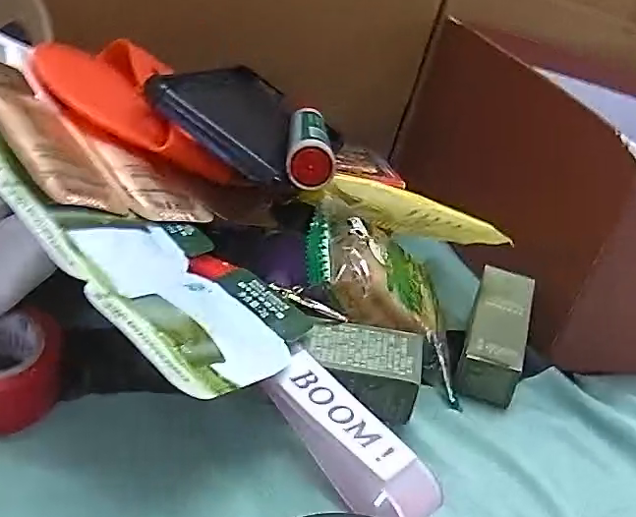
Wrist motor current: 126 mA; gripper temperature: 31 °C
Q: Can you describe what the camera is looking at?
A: A jumbled pile of small items, including packets, small boxes, a roll of red tape and an orange object, sits on a pale green cloth. Brown cardboard and a dark reddish-brown panel stand behind the pile. A strap with printed lettering hangs toward the front.
Q: Relative to the camera, is the spot at pixel column 342, row 456 nearer than the green cloth seen at column 620, row 492?
A: yep
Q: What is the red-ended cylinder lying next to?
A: It is next to the flat black tray-like object.
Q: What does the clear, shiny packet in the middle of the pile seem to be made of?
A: Thin plastic film
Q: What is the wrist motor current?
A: 126 mA
Q: What's the camera depth reading for the spot at pixel column 223, row 23 (inches)? Leave out the unit.
A: 14.0
